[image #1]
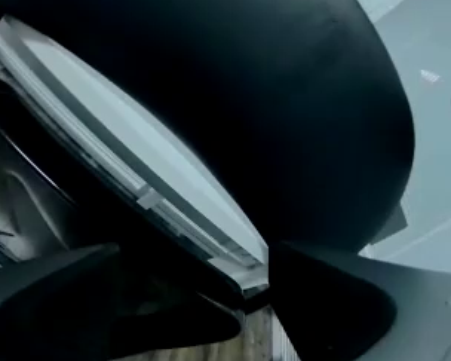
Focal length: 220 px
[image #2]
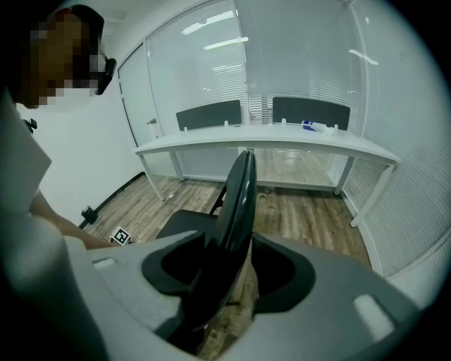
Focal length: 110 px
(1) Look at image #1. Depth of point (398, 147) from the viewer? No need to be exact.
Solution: 18 centimeters
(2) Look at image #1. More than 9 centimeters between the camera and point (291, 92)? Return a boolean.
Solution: true
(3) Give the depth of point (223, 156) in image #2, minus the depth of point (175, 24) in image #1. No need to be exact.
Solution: 122 centimeters
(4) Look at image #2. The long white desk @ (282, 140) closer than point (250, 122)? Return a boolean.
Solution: true
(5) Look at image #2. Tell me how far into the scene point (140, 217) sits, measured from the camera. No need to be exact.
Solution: 111 centimeters
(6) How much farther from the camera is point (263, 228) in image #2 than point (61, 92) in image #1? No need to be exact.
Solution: 71 centimeters
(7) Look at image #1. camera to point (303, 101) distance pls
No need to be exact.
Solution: 16 centimeters
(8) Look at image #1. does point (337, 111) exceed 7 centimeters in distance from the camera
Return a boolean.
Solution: true
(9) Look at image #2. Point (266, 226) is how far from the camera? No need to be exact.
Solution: 88 centimeters
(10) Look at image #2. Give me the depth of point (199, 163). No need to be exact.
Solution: 151 centimeters
